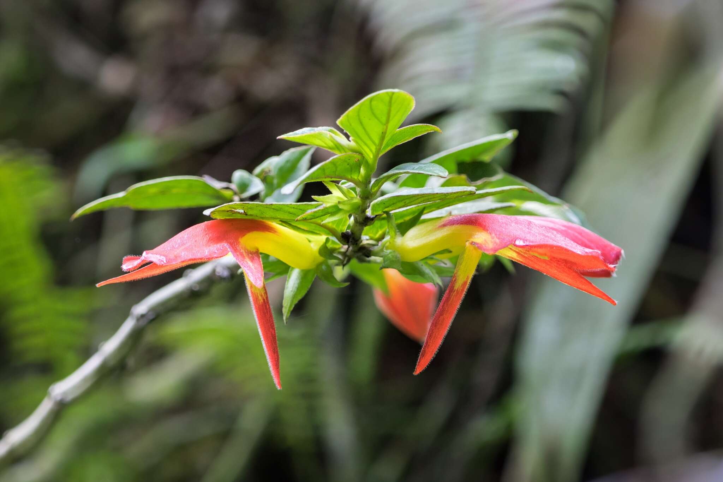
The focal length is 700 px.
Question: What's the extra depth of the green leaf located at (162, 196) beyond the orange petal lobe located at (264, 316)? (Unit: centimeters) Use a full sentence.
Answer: The extra depth of the green leaf located at (162, 196) over the orange petal lobe located at (264, 316) is 3.0 centimetres.

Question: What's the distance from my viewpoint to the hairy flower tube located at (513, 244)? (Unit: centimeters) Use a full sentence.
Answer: Along the camera's viewing axis, the hairy flower tube located at (513, 244) is 17.0 centimetres out.

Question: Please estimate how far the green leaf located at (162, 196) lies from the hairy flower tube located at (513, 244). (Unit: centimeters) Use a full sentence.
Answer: As the crow flies, the green leaf located at (162, 196) to the hairy flower tube located at (513, 244) is 10.2 centimetres.

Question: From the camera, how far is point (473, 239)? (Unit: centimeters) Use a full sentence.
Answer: Judging by eye, point (473, 239) is 17.7 centimetres from the camera.

